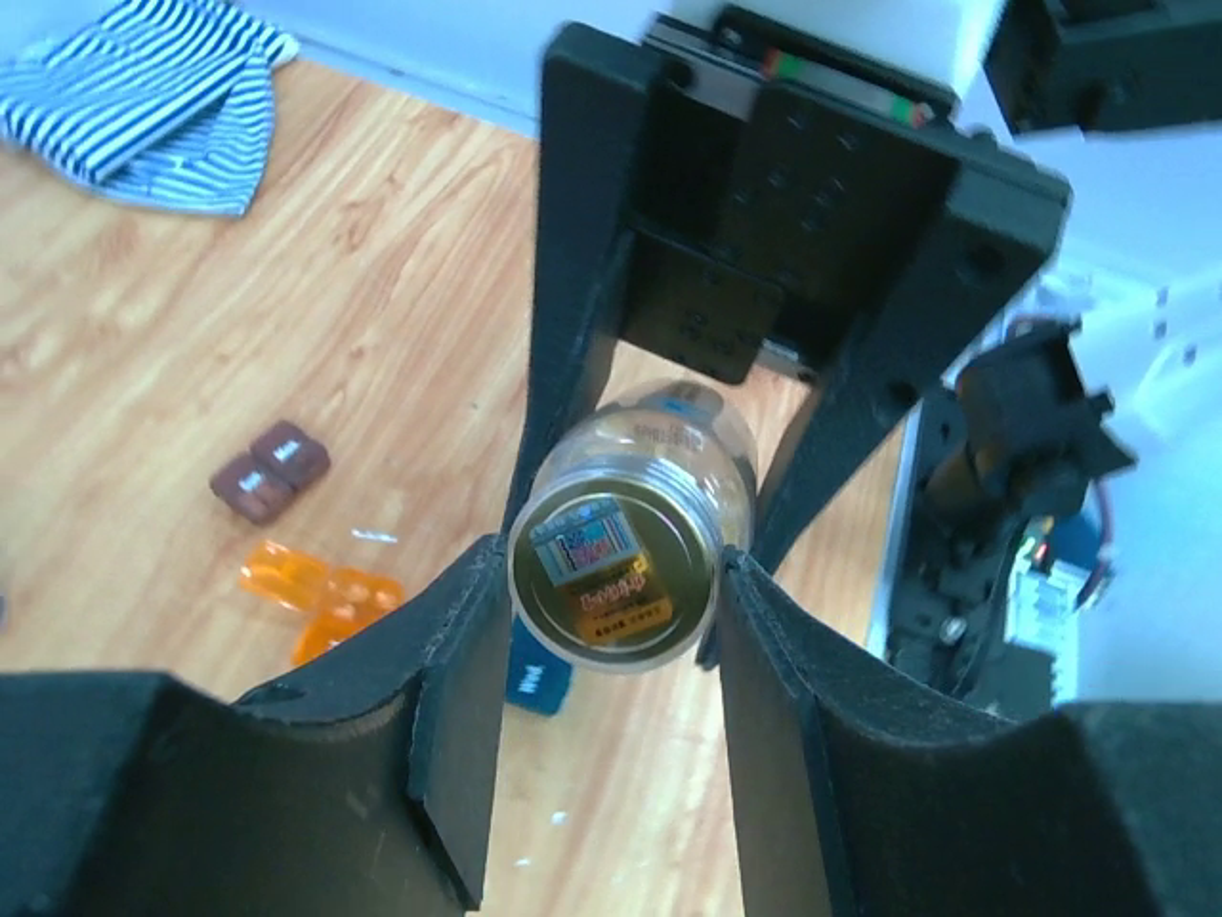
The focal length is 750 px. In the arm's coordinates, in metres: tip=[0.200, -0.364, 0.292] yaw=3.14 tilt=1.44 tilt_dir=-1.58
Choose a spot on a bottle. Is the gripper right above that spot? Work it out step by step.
Bottle: at (625, 524)
Going straight down, the gripper lands at: (619, 558)
Offset right in the image ≈ -0.001 m
Offset up in the image ≈ -0.002 m
Image right, in the arm's axes = (cos(yaw), sin(yaw)) = (cos(3.14), sin(3.14)) = (-1.000, 0.002)
Image up, in the arm's axes = (-sin(yaw), cos(yaw)) = (-0.002, -1.000)
Move = offset right * image right + offset up * image up = -0.001 * (-1.000, 0.002) + (-0.002) * (-0.002, -1.000) = (0.001, 0.002) m
Target = tip + move = (0.200, -0.364) + (0.001, 0.002) = (0.201, -0.362) m
Length of the move = sqrt(0.001^2 + 0.002^2) = 0.002 m
Lined up (within 0.02 m)? 0.002 < 0.02, so yes
